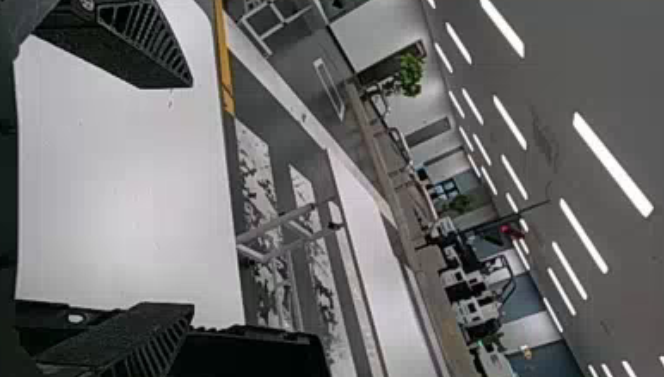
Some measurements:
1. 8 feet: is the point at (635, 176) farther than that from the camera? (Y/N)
Y.
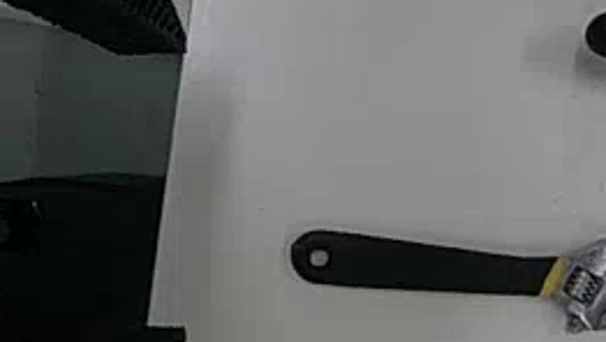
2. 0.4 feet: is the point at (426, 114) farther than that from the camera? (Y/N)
Y.
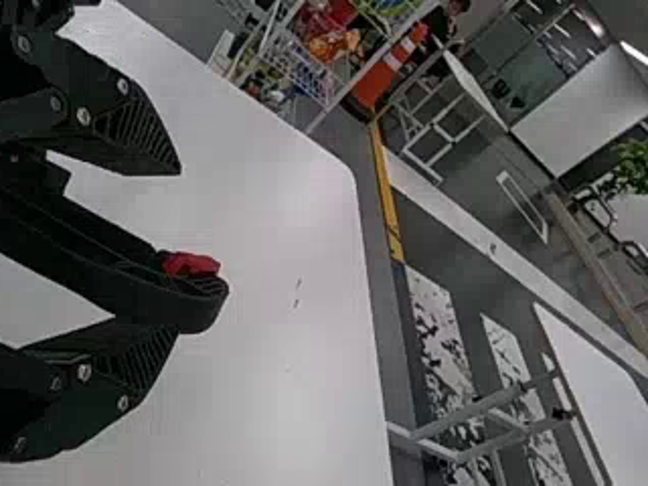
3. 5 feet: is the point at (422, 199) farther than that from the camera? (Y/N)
Y.
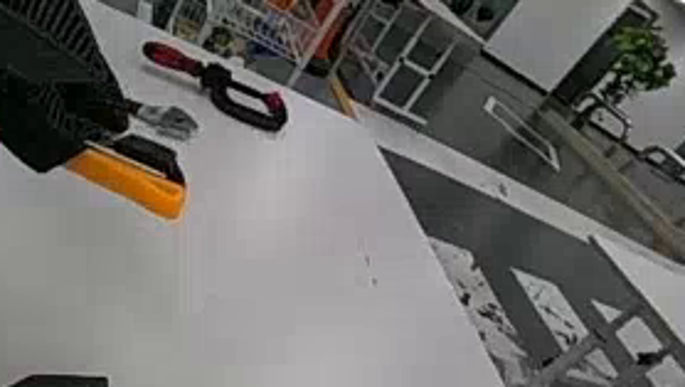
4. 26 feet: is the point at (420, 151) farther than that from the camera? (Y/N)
N.
